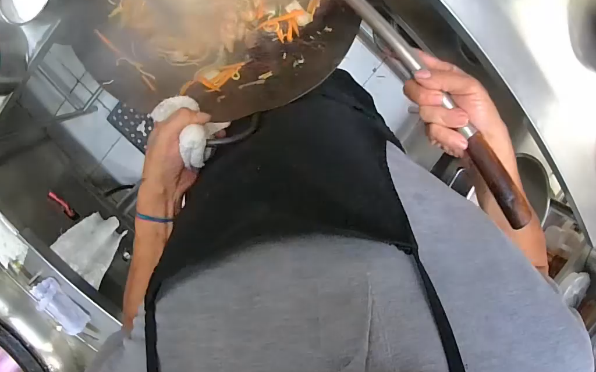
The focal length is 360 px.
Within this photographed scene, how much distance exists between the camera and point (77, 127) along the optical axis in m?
1.298

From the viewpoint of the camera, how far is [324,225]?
10.84 inches

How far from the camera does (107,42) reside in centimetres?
40.4

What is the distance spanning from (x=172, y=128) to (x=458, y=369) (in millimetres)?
354

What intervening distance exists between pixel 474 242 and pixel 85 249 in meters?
0.772

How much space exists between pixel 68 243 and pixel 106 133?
76.0cm

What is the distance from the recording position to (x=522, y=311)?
20.7 centimetres

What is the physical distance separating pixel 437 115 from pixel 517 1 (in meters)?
0.465

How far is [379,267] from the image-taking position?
0.777ft

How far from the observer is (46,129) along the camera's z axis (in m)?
1.129

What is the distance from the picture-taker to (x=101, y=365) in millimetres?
243

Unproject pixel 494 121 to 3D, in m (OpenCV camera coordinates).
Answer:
(0.209, -0.056, 0.333)

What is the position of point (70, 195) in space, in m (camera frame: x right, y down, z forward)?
(-0.621, 0.055, 0.856)

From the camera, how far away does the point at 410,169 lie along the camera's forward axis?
1.101 feet

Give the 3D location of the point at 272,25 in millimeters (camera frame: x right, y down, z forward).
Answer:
(-33, -229, 477)

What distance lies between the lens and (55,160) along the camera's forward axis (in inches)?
38.78

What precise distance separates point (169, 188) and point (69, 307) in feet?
1.406
